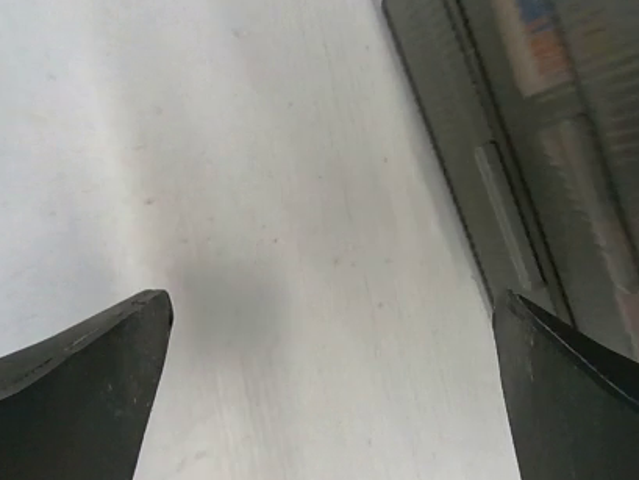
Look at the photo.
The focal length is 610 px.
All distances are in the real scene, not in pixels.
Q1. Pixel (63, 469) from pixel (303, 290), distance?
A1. Approx. 0.193 m

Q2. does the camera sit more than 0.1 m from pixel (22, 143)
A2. Yes

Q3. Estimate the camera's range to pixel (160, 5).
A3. Approx. 0.274 m

